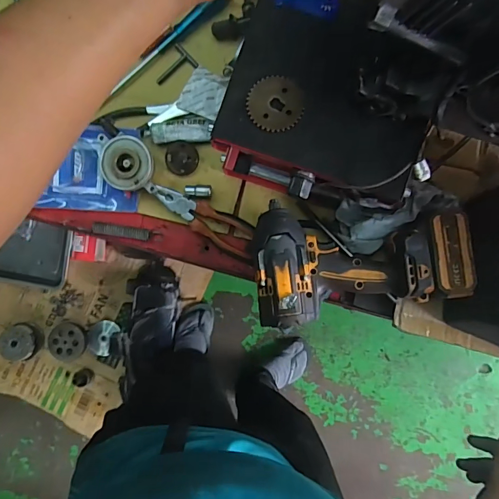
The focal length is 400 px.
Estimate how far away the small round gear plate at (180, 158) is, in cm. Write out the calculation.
Opposite edges: (182, 141), (182, 176)
True size ≈ 5.3 cm
Size in pixels = 176 - 141 = 35 px
Depth = focal length * true size / size in pixels = 400 * 5.3 / 35 = 60.6 cm
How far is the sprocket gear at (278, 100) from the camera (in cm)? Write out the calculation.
Opposite edges: (245, 104), (304, 104)
True size ≈ 6.6 cm
Size in pixels = 304 - 245 = 59 px
Depth = focal length * true size / size in pixels = 400 * 6.6 / 59 = 44.7 cm
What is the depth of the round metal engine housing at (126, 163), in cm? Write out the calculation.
Opposite edges: (126, 135), (126, 191)
True size ≈ 8.3 cm
Size in pixels = 191 - 135 = 56 px
Depth = focal length * true size / size in pixels = 400 * 8.3 / 56 = 59.3 cm
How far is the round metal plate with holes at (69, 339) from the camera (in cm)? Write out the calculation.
Opposite edges: (66, 321), (66, 362)
True size ≈ 13.2 cm
Size in pixels = 362 - 321 = 41 px
Depth = focal length * true size / size in pixels = 400 * 13.2 / 41 = 128.8 cm
